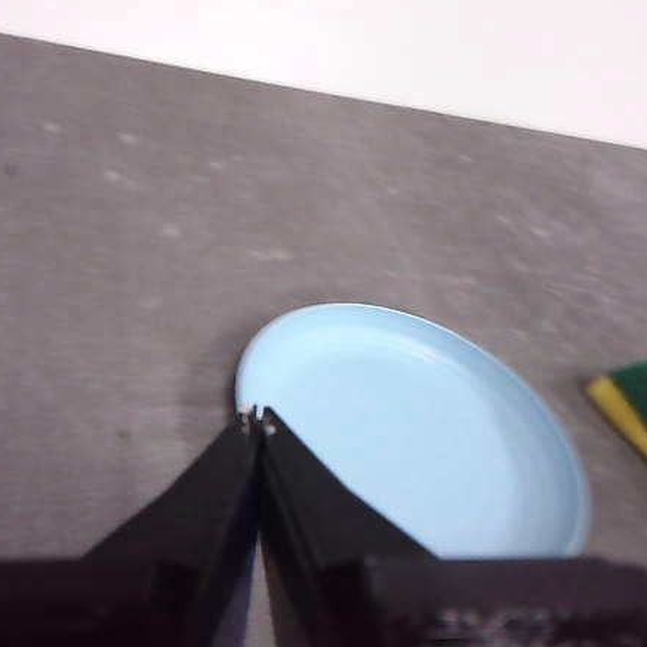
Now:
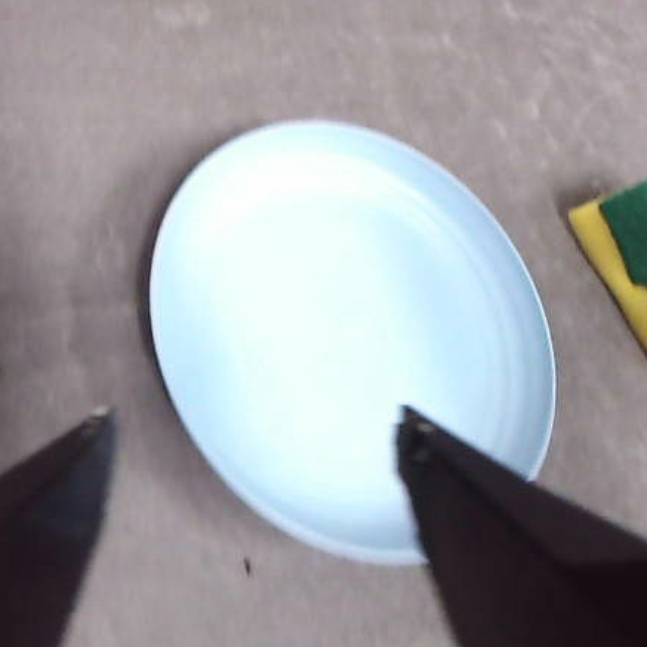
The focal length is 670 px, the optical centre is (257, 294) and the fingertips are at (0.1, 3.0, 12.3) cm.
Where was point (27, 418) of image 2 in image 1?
[140, 468]
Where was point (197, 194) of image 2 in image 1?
[275, 335]
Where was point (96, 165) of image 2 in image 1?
[205, 327]
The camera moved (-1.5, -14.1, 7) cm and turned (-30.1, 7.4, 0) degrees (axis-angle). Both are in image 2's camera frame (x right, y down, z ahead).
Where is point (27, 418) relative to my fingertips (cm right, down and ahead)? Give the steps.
Same point in image 1: (140, 468)
Lens distortion: small
Without the rotation = (140, 468) rotated by (30.1, -7.4, 0) degrees = (46, 107)
Parallax in y = 107 − 418 = -311 px
Pixels from centre = 107 − 294 = -187 px
Depth = (focal length × move down − pixels from centre × move ahead) / parallax = (670 × (-14.1) − (-187) × 7) / (-311) = (-9447 − (-1309)) / (-311) = -8138 / (-311) = 26.2 cm
Right of the camera = (x − centre x) × depth / focal length = (27 − 257) × 26.2 / 670 = -9.0 cm
Down from the camera = (y − centre y) × depth / focal length = (418 − 294) × 26.2 / 670 = 4.8 cm
Offset = (right, down, depth) − fingertips = (-9.0, 4.8, 26.2) − (0.1, 3.0, 12.3) = (-9.1, 1.8, 13.9) cm
Is that point where the fingertips would close? no
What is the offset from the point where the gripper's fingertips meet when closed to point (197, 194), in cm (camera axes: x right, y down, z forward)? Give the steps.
Same point in image 1: (275, 335)
Lens distortion: small
Without the rotation = (275, 335) rotated by (30.1, -7.4, 0) degrees = (183, -43)
Parallax in y = -43 − 194 = -237 px
Pixels from centre = -43 − 294 = -337 px
Depth = (focal length × move down − pixels from centre × move ahead) / parallax = (670 × (-14.1) − (-337) × 7) / (-237) = (-9447 − (-2359)) / (-237) = -7088 / (-237) = 29.9 cm
Right of the camera = (x − centre x) × depth / focal length = (197 − 257) × 29.9 / 670 = -2.7 cm
Down from the camera = (y − centre y) × depth / focal length = (194 − 294) × 29.9 / 670 = -4.5 cm
Offset = (right, down, depth) − fingertips = (-2.7, -4.5, 29.9) − (0.1, 3.0, 12.3) = (-2.8, -7.5, 17.6) cm
Is that point where the fingertips would close? no
